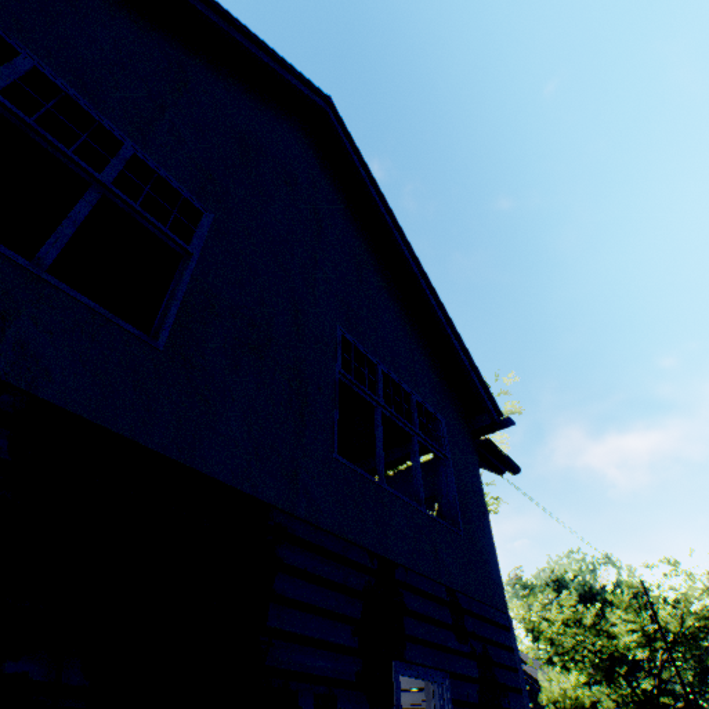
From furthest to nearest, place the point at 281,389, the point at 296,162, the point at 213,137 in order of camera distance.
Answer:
the point at 296,162, the point at 213,137, the point at 281,389

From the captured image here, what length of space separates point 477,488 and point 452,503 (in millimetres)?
1155

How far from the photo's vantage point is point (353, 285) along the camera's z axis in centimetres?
714

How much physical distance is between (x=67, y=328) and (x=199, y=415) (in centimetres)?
112

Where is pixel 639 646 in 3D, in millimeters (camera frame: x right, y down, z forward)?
(18750, 19304, 29078)

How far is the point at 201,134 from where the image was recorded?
17.8ft

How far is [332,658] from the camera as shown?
11.5 ft

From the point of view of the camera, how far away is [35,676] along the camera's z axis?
201 cm

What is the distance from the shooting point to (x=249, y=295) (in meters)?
4.78

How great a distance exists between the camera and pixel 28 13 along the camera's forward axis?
399 cm

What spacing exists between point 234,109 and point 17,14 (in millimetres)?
2918

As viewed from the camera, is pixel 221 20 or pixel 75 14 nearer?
pixel 75 14

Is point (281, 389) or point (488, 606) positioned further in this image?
point (488, 606)

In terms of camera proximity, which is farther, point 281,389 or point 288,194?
point 288,194

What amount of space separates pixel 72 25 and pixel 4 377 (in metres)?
3.94

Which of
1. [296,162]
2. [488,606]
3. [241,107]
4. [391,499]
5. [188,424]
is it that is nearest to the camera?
[188,424]

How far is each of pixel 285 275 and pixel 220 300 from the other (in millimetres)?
1379

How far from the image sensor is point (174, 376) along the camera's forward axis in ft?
11.4

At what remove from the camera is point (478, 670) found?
5138 mm

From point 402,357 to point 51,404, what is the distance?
5545mm

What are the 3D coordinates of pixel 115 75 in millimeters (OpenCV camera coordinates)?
(-2473, -2868, 4600)

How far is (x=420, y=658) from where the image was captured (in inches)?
173

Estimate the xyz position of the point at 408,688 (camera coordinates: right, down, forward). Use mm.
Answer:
(943, 5938, 7630)
